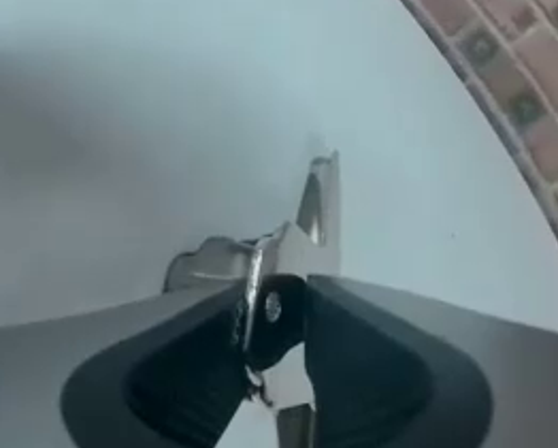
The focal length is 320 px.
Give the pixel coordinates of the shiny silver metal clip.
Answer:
[314, 201]

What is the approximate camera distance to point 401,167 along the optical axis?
8.91 inches

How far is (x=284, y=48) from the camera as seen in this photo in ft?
0.67

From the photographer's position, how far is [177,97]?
5.99 inches

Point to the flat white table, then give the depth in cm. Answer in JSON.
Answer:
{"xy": [33, 37], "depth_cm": 11.7}

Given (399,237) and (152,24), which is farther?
(399,237)

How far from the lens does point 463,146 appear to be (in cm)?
29.0

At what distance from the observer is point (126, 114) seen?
0.14 m

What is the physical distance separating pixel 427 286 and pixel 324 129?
12.1cm

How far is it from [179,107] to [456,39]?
1.272ft

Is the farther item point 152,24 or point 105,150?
point 152,24

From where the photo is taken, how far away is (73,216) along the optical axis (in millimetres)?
118

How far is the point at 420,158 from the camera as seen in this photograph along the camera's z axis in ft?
0.80

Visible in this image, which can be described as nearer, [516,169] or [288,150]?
[288,150]

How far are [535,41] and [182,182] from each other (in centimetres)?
41.6

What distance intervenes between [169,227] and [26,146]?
69 mm

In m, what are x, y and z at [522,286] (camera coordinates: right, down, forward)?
(0.220, 0.072, 0.267)

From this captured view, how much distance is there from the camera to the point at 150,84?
0.479 feet

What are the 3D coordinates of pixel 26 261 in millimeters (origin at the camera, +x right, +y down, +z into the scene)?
(-91, 20, 106)
